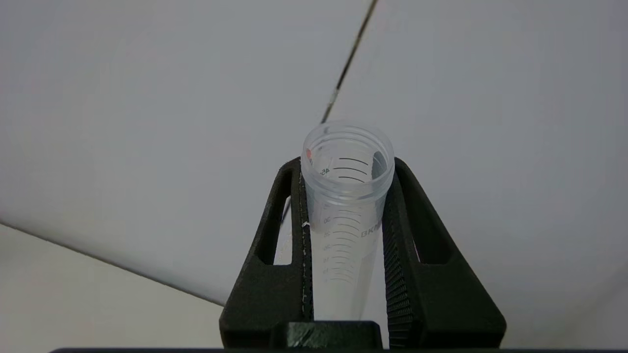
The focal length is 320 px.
Next: depth of point 183,212 minus depth of point 437,146. Tell me briefly.
Close to 3.0 inches.
Please tell me the depth of point 143,108 as seen from the camera. Tell me briefly.
Maybe 13.8 inches.
How far does point 29,55 lie from the point of view of this shot? Tell me briefly.
13.3 inches or so.
Which of point 536,329 and point 311,88 is the camera farther from? Answer in a sentence.
Point 536,329, it's more distant.
In this photo, does point 86,147 lie less than 37 inches from the point the shot was taken from?
yes
